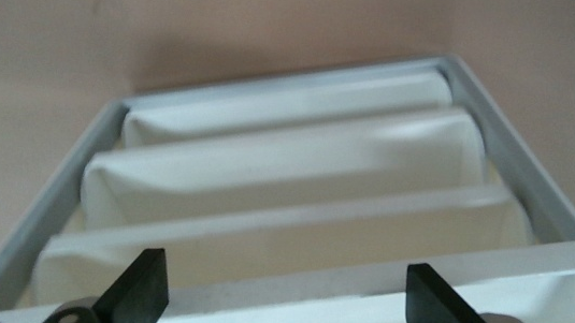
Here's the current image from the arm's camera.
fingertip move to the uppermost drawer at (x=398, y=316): 4 cm to the right, 2 cm down, 0 cm forward
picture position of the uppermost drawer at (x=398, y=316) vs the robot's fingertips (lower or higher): lower
